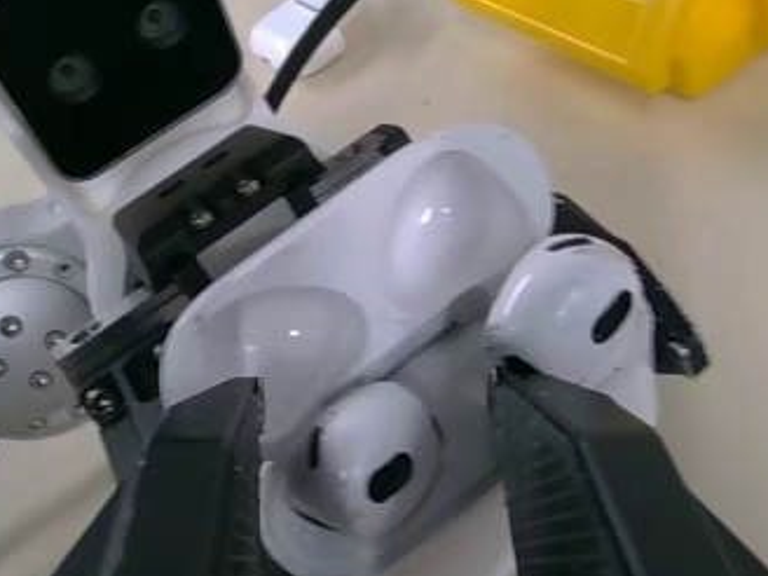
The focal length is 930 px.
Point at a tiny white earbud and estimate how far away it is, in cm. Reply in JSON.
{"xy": [364, 469], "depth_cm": 10.9}
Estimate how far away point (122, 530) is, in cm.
6.8
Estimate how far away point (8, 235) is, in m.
0.244
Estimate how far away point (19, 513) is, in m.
0.308
